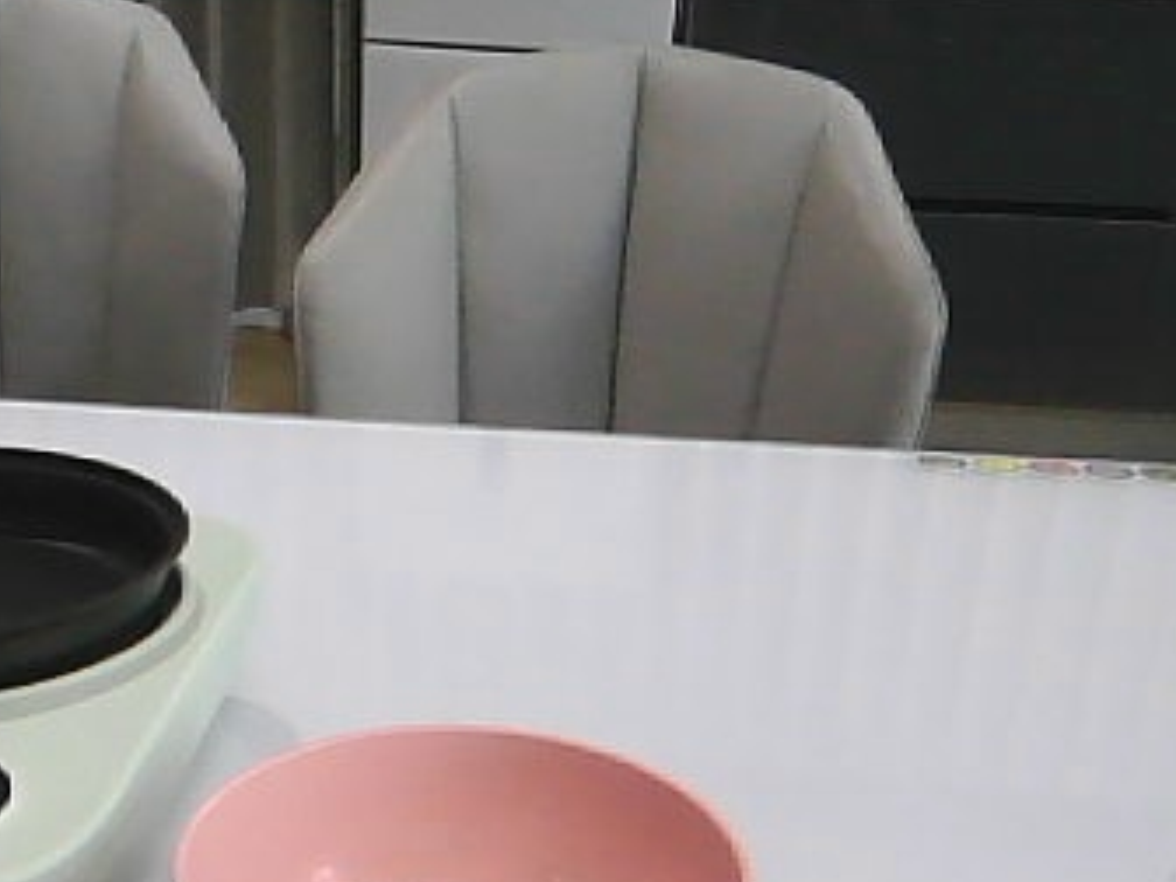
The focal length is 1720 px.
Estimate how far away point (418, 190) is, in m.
1.305
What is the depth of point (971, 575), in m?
0.740
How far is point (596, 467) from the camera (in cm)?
86.1
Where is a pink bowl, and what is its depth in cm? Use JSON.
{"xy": [453, 834], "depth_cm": 44.1}
